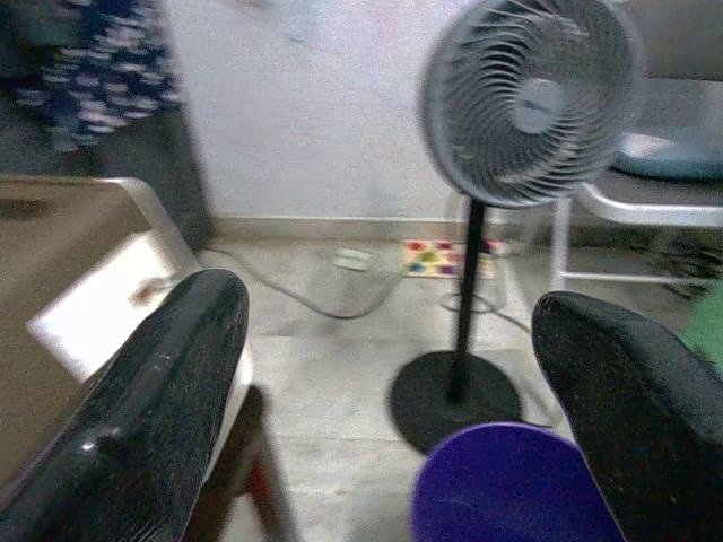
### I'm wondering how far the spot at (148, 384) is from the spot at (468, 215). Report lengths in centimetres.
65.9

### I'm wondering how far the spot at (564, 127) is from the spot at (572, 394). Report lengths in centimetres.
58.7

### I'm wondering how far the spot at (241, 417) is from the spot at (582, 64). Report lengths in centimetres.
56.3

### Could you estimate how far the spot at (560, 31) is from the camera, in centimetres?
54.6

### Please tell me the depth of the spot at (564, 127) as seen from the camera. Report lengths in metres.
0.589

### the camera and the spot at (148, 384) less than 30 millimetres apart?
No

